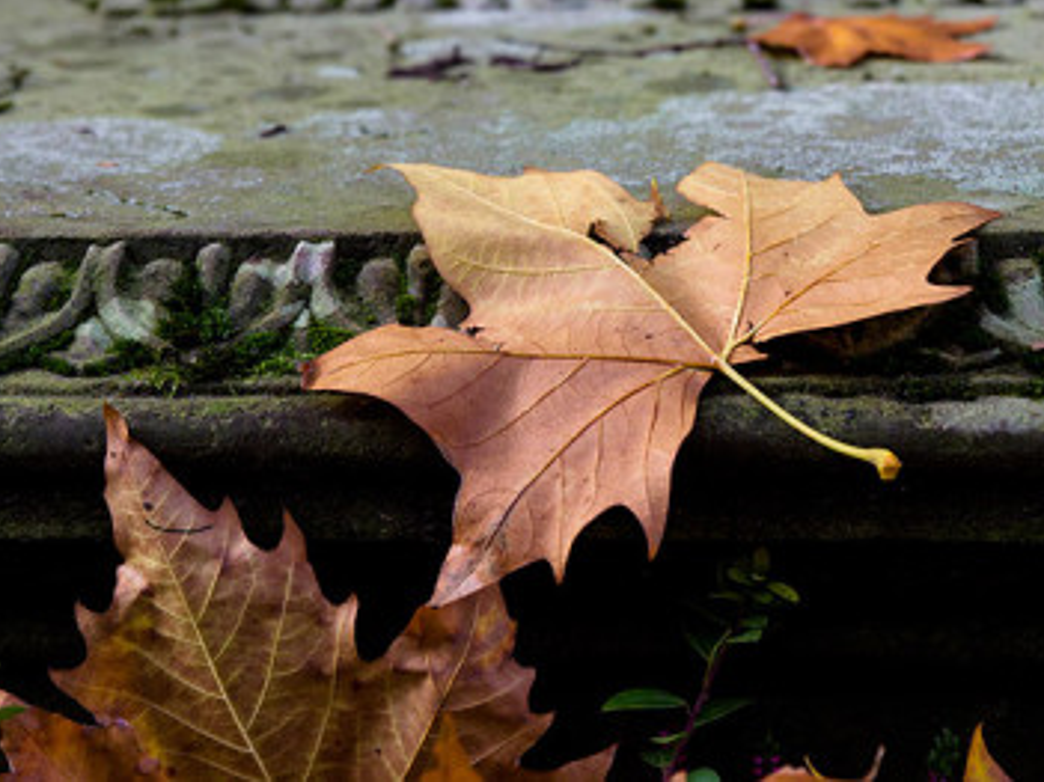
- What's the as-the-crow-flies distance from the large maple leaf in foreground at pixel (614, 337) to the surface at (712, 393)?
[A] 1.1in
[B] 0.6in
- A
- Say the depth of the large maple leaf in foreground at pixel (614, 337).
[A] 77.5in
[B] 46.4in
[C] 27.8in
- C
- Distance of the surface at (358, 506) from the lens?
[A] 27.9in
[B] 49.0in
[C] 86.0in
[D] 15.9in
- A
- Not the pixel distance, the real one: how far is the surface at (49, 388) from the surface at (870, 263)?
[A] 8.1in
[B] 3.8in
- A
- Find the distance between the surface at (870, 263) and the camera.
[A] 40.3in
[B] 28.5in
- B
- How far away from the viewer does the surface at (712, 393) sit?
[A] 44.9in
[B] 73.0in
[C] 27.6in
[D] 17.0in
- C
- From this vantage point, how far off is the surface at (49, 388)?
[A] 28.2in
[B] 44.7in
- A
